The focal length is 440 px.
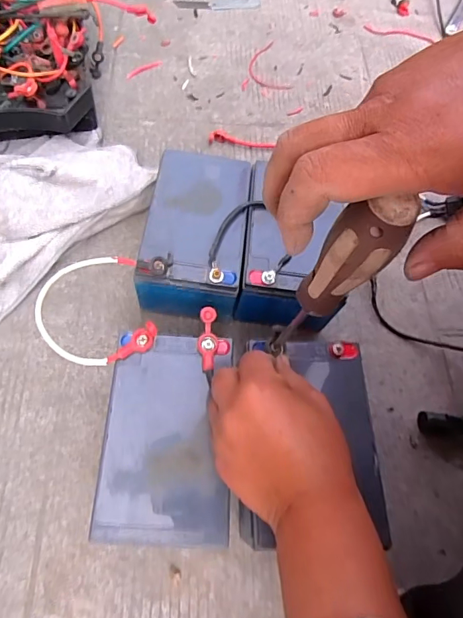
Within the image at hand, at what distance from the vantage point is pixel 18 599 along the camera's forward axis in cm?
40.3

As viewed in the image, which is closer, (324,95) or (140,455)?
(140,455)

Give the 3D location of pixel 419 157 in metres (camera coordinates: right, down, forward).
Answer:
(0.072, -0.059, 0.166)

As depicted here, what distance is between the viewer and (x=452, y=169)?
16.7 cm

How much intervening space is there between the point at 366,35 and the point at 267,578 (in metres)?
0.765

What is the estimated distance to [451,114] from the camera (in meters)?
0.164

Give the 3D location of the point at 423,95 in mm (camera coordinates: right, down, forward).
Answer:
(77, -86, 169)

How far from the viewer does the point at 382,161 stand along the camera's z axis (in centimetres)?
16.9

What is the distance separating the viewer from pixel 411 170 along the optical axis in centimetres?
16.8

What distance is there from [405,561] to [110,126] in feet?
1.935

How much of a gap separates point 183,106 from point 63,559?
0.543 meters

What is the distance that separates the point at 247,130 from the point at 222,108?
0.054m

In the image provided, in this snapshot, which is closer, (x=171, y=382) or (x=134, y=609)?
(x=171, y=382)

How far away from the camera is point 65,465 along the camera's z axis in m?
0.438

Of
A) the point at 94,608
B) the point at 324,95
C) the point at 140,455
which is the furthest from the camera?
the point at 324,95

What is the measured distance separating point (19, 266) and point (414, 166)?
1.403 feet

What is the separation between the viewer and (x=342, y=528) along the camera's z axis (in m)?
0.263

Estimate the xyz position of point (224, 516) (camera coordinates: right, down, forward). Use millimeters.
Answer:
(-6, 143, 343)

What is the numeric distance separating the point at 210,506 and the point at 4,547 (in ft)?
0.668

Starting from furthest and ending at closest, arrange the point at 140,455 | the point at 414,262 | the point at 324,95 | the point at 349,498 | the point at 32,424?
the point at 324,95 > the point at 32,424 > the point at 140,455 > the point at 349,498 > the point at 414,262

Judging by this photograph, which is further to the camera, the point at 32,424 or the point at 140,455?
the point at 32,424

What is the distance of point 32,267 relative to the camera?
1.578ft

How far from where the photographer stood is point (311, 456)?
0.285 m
